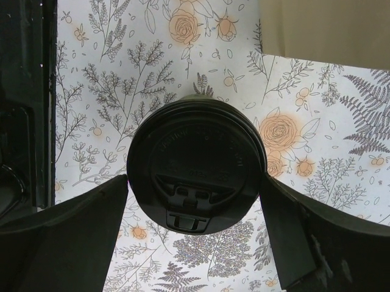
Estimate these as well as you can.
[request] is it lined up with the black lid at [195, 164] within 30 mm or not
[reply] Yep
